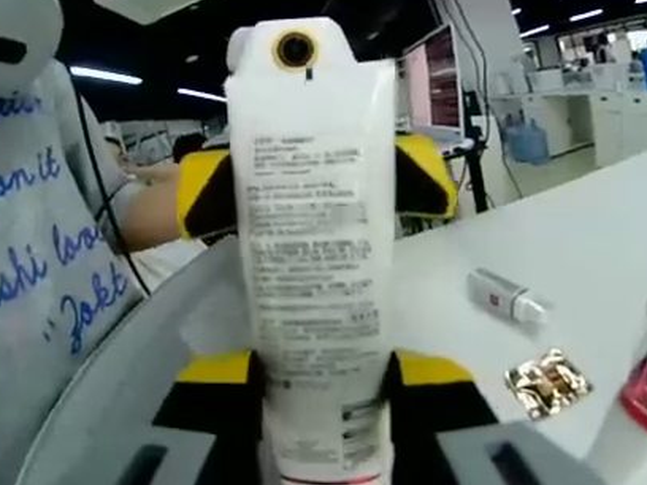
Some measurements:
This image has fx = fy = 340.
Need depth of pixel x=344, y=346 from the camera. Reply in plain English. 10.0 cm from the camera.
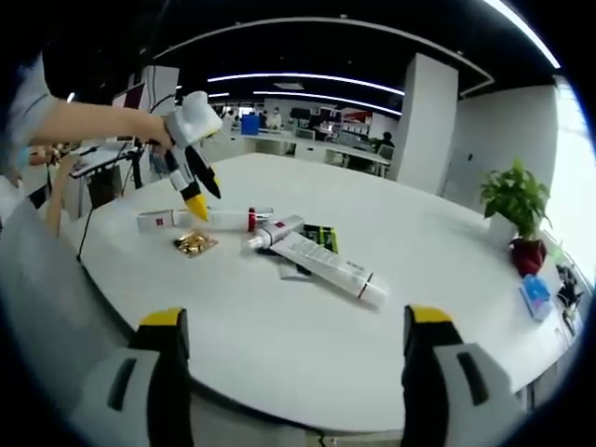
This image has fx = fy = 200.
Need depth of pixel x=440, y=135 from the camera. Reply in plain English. 186.5 cm from the camera.
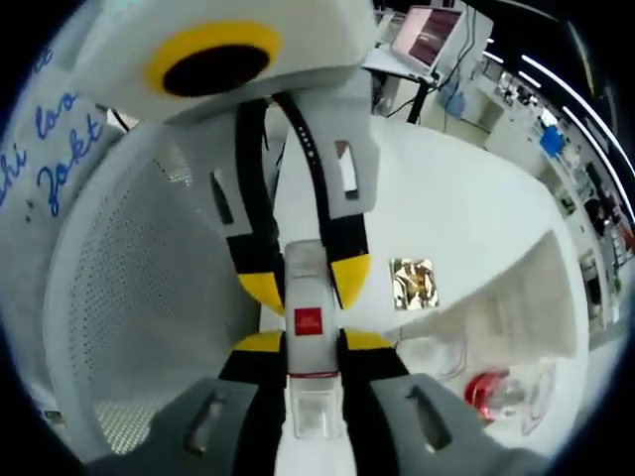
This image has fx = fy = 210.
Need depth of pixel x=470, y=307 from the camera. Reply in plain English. 9.2 cm from the camera.
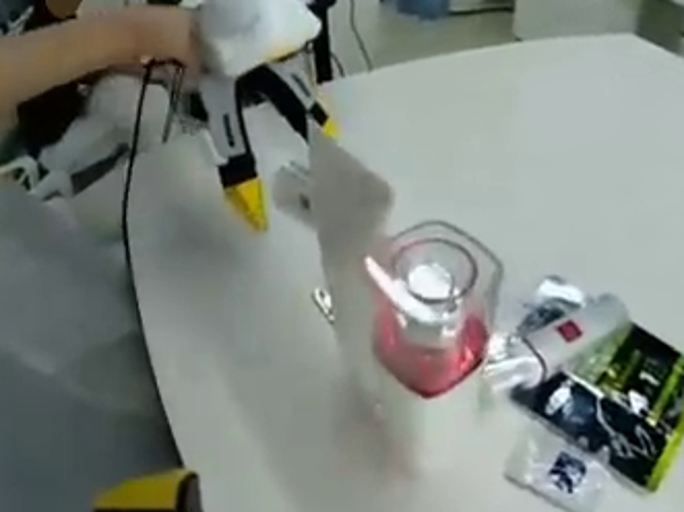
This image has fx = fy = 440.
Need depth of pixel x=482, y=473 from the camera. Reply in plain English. 22.9 cm from the camera.
